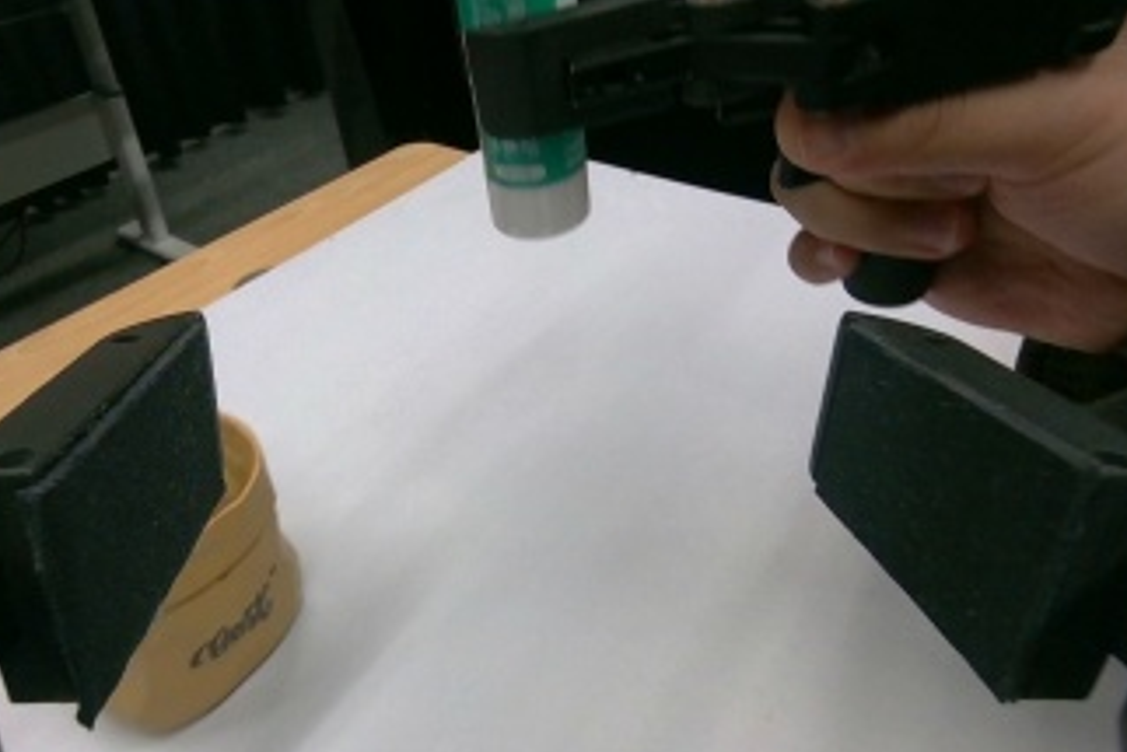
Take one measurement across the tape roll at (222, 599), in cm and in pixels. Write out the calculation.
Actual span ≈ 8.8 cm
Edges: (173, 729), (272, 482)
Apparent span = √((272 − 173)² + (729 − 482)²) = 266 px
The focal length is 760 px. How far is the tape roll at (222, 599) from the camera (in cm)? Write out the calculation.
Depth = focal length × actual span ÷ apparent span = 760 × 8.8 ÷ 266 = 25.1 cm
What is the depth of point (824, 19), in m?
0.134
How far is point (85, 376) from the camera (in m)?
0.084
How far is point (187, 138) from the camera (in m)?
2.394
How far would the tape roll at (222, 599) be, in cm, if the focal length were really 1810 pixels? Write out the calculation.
Depth = focal length × actual span ÷ apparent span = 1810 × 8.8 ÷ 266 = 59.9 cm
